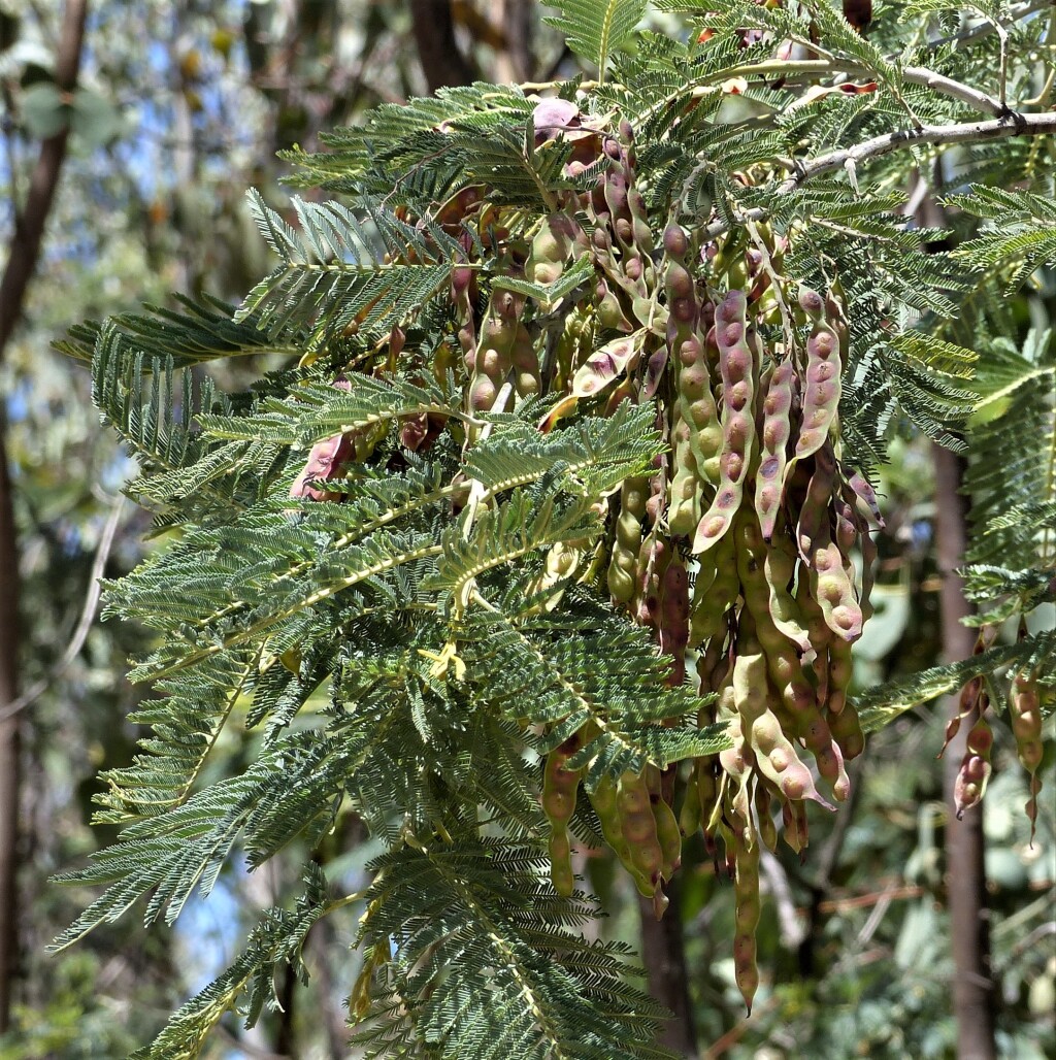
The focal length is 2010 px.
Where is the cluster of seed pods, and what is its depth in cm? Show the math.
Location: (699, 500)
Edge pixels: (565, 100), (750, 1003)
Span in pixels = √((750 - 565)² + (1003 - 100)²) = 922 px
Actual span ≈ 27.0 cm
Distance from the camera = focal length · actual span / span in pixels = 2010 · 27.0 / 922 = 58.9 cm
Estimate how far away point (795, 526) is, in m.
0.587
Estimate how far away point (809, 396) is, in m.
0.581
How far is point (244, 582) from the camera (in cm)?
54.3
